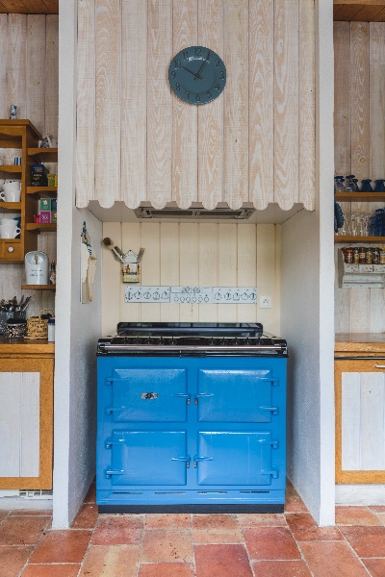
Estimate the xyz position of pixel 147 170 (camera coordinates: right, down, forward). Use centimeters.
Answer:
(-25, -67, 255)

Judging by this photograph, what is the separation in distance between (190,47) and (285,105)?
629 millimetres

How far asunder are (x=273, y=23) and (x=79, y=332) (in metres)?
2.11

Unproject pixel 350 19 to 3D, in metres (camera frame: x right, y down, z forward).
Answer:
(1.20, -2.04, 3.42)

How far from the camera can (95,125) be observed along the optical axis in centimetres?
255

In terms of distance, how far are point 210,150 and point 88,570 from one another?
223 cm

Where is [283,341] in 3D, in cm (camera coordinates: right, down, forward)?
(54, 32, 267)

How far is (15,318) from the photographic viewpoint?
119 inches

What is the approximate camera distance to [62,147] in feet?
8.19

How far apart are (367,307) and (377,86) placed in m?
1.69

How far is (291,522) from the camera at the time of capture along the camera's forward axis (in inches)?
100

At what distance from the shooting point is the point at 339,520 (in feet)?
8.43

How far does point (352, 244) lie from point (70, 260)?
2.12 metres

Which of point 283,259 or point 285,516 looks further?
point 283,259

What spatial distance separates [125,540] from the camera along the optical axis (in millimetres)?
2344

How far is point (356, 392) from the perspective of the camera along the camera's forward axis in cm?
268

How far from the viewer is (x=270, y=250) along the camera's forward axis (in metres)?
3.39

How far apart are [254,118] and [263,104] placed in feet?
0.31

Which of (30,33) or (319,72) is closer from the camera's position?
(319,72)

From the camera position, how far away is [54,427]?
252cm

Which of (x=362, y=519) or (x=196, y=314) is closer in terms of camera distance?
(x=362, y=519)
